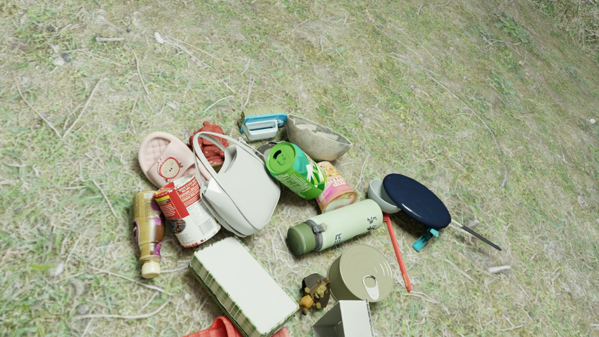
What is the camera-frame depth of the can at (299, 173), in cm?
94.7
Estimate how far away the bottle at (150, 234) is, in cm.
82.1
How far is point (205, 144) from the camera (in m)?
0.91
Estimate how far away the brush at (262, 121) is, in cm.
108.5
